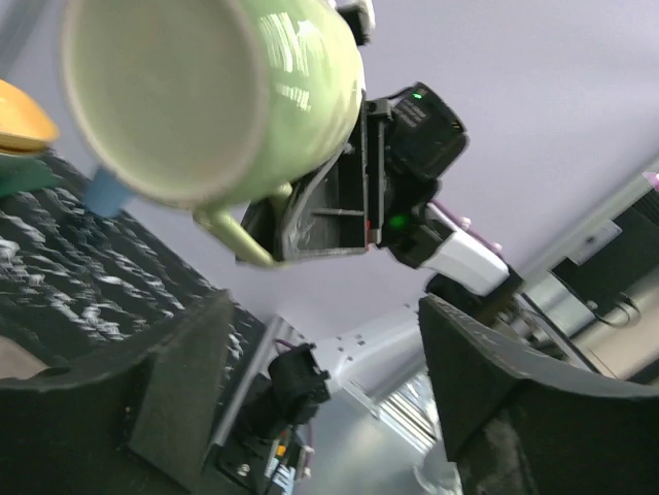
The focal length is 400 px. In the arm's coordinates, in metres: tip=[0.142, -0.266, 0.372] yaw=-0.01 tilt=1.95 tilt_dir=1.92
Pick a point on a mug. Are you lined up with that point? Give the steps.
Mug: pixel (207, 102)
Spot straight below the gripper: below the image
Error right in the image ≈ -0.073 m
Error up in the image ≈ -0.007 m, after correcting for the viewing angle (in raw pixels, the point is above the landing spot)
Image right, in the arm's axes = (cos(yaw), sin(yaw)) = (cos(-0.01), sin(-0.01)) = (1.000, -0.010)
Image up, in the arm's axes = (-sin(yaw), cos(yaw)) = (0.010, 1.000)
Move = error right × image right + error up × image up = -0.073 × (1.000, -0.010) + (-0.007) × (0.010, 1.000) = (-0.073, -0.006) m
New position = tip + move = (0.142, -0.266) + (-0.073, -0.006) = (0.069, -0.272) m
Distance to move = √((-0.073)² + (-0.006)²) = 0.073 m
Lined up (within 0.02 m)? 0.073 ≥ 0.02, so no
